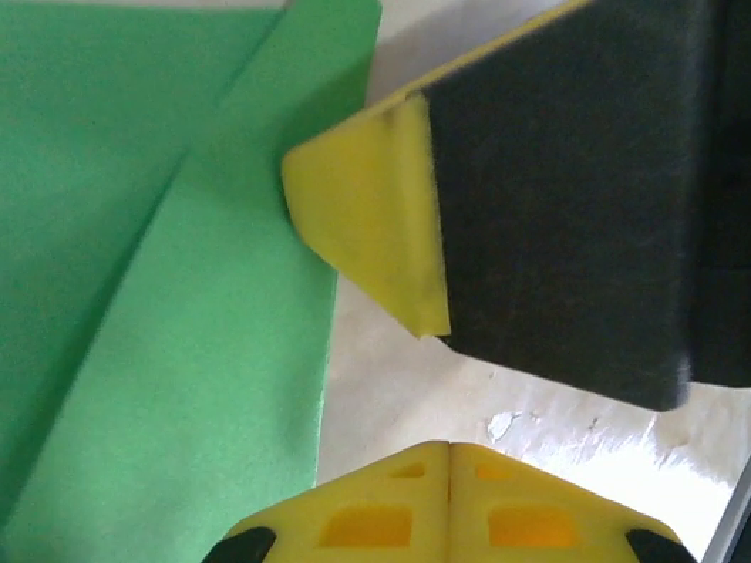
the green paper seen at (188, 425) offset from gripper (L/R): Left by 0.043m
